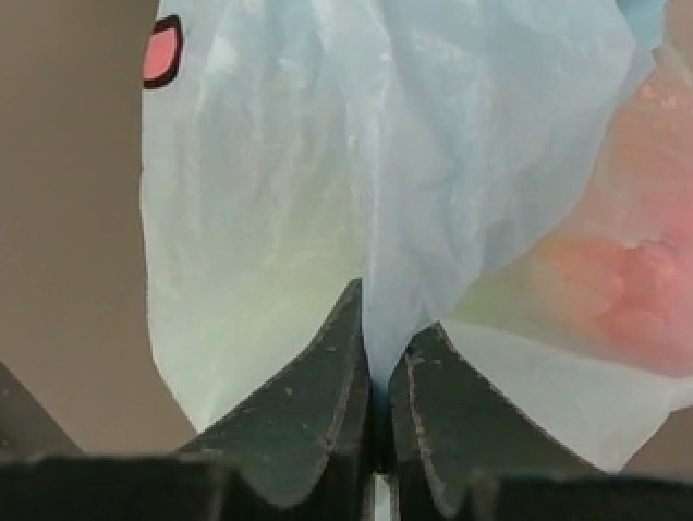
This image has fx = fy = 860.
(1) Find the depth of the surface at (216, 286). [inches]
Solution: 7.1 in
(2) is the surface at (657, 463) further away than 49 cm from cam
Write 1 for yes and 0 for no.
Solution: 0
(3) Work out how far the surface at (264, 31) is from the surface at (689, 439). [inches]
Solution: 7.6 in
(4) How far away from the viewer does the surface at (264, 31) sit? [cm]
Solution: 16.4 cm
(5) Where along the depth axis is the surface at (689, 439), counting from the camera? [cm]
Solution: 26.9 cm
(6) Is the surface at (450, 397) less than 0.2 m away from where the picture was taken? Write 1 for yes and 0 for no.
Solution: 1
